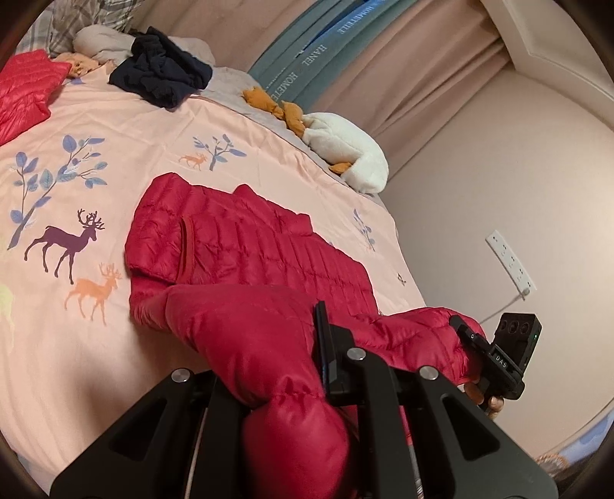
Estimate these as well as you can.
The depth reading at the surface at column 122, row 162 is 11.3 in.
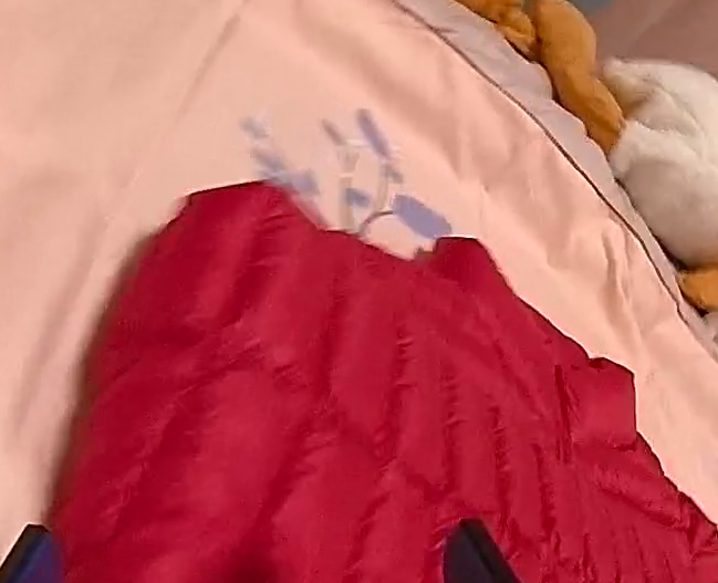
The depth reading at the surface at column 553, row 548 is 10.2 in.
